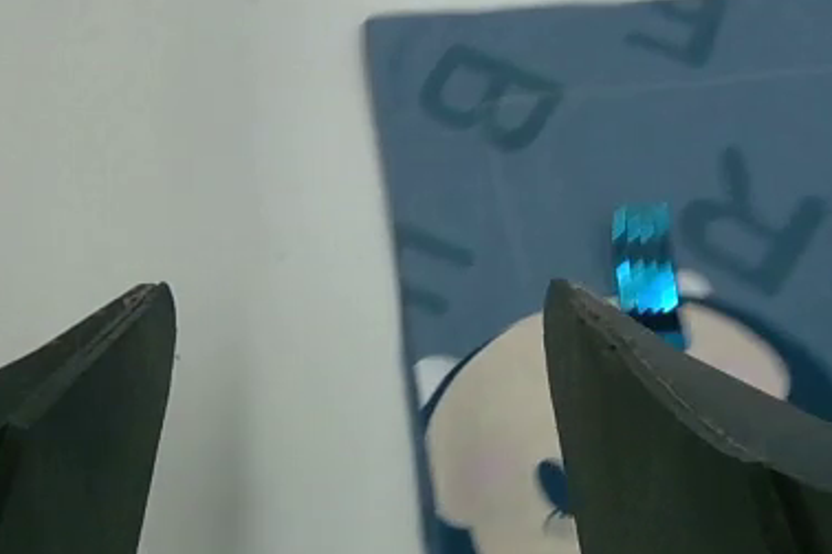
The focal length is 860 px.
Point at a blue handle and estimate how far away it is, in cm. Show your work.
Location: (643, 264)
Opposite edges: (612, 282), (675, 275)
Apparent span = √((675 - 612)² + (282 - 275)²) = 63 px
True span ≈ 2.4 cm
Depth = focal length × true span / apparent span = 860 × 2.4 / 63 = 32.8 cm
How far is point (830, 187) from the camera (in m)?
0.343
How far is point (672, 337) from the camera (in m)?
0.309
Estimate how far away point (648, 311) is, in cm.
31.5
